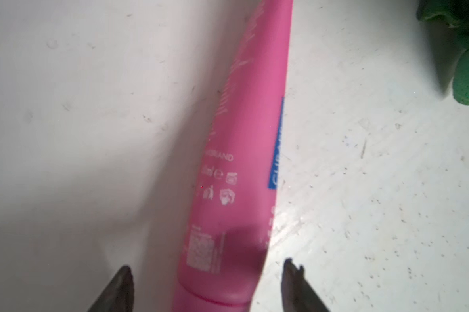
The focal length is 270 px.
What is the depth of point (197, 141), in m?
0.12
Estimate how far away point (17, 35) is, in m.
0.10
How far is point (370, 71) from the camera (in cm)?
15.5
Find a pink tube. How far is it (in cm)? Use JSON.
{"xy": [236, 188], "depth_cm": 9.5}
